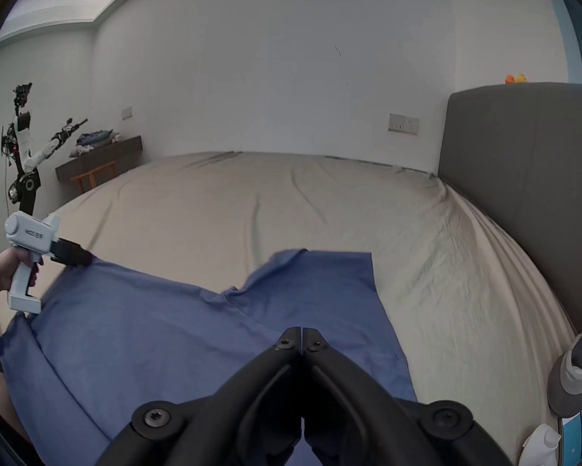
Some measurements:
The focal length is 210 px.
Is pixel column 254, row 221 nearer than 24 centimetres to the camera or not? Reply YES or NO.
NO
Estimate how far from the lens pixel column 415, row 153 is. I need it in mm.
1013
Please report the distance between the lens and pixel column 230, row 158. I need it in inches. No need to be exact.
45
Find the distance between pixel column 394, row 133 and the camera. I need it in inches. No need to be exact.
39
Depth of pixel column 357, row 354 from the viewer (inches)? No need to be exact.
8
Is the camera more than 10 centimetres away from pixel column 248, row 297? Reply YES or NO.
YES
